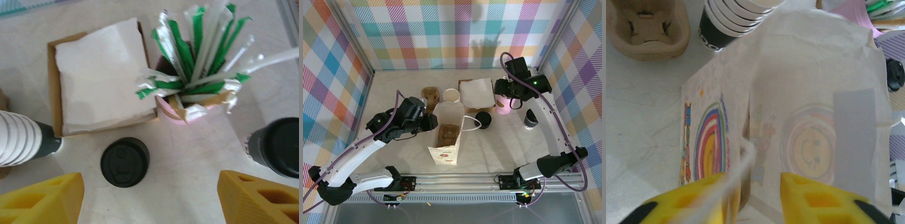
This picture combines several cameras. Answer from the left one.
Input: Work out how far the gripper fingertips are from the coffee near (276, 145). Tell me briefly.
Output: Around 0.241 m, I'd say.
